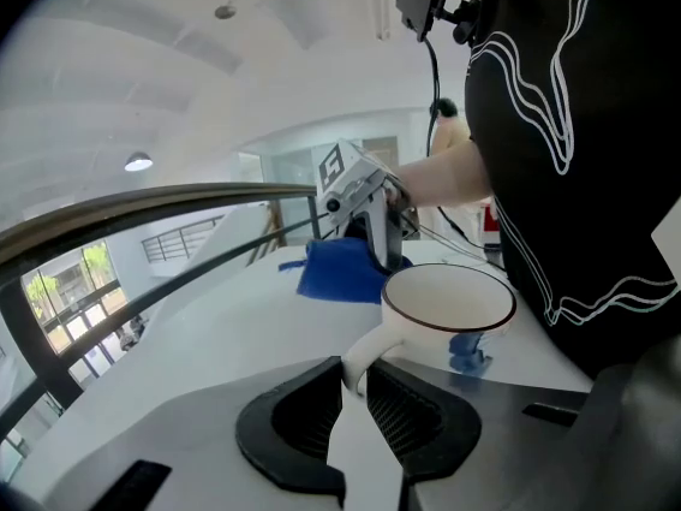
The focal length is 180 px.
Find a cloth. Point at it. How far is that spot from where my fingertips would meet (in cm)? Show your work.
Where the fingertips would meet: at (363, 353), depth ≈ 11.0 cm
Cloth: at (341, 271), depth ≈ 13.5 cm
Ahead = object depth - fingertip depth = 13.5 - 11.0 = 2.5 cm
Right of the fingertips ≈ -1.5 cm
Down from the fingertips ≈ -5.2 cm
Total distance = √(ahead² + right² + down²) = √(2.5² + (-1.5)² + (-5.2)²) = 6.0 cm
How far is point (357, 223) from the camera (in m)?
0.21
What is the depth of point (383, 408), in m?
0.08
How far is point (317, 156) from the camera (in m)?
4.08
